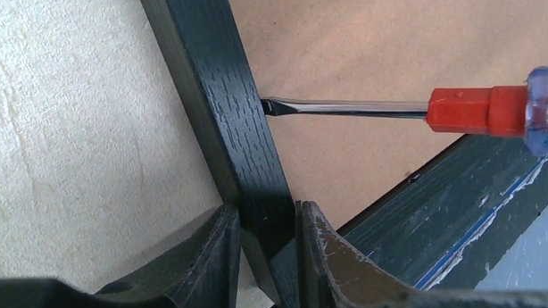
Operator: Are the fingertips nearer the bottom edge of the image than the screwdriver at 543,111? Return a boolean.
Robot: true
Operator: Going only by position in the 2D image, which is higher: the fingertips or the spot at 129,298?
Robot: the fingertips
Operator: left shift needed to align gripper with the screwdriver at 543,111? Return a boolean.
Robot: false
